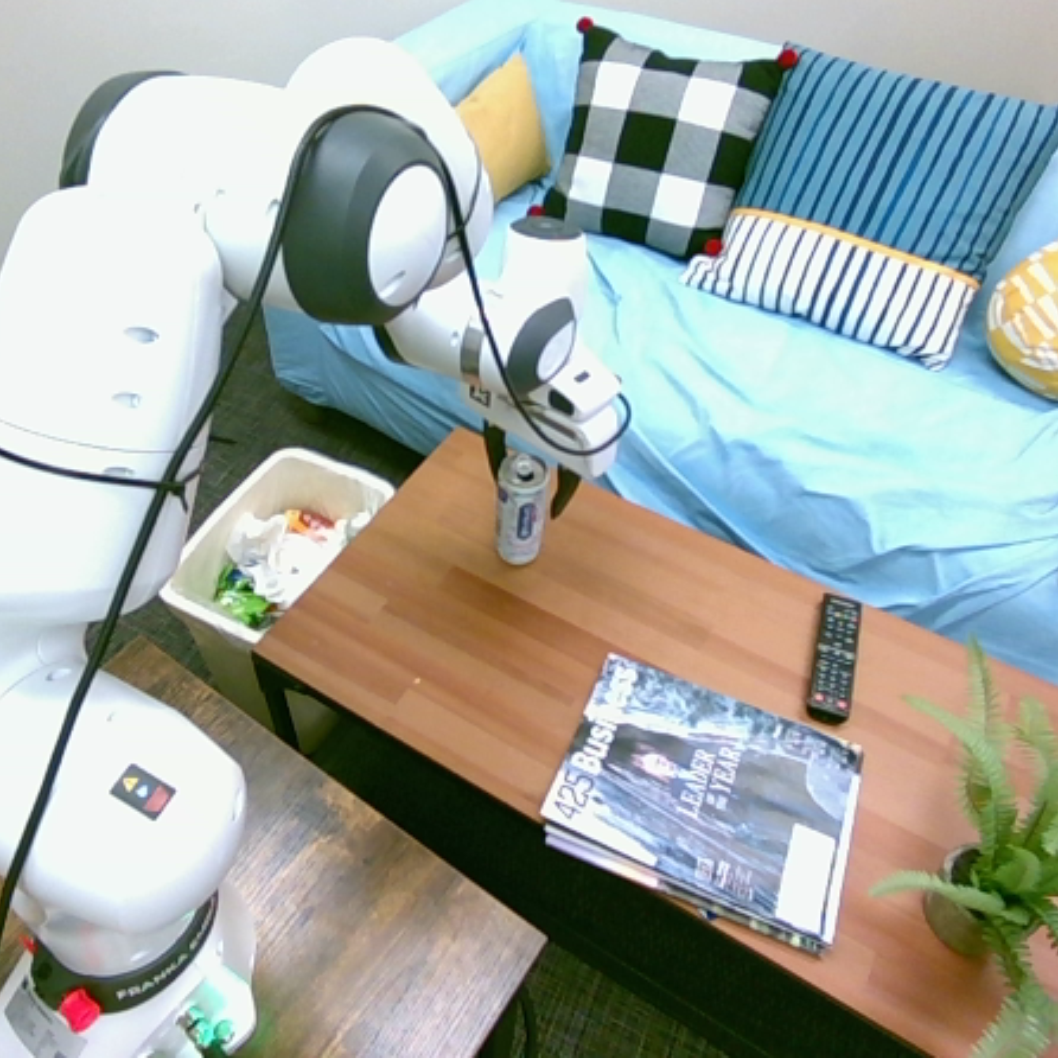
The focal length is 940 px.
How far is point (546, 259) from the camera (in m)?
0.84
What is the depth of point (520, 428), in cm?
102.4
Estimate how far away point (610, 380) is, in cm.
94.3
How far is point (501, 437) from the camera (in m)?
1.07
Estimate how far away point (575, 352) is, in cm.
94.0
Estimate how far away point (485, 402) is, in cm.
104.9
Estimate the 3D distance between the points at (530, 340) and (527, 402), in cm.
16.5
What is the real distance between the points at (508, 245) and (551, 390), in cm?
15.1
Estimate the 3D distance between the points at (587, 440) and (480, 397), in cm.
15.9
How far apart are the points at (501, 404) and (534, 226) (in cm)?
22.7
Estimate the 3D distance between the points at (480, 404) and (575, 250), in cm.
24.6
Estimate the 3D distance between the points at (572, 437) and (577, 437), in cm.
0.8
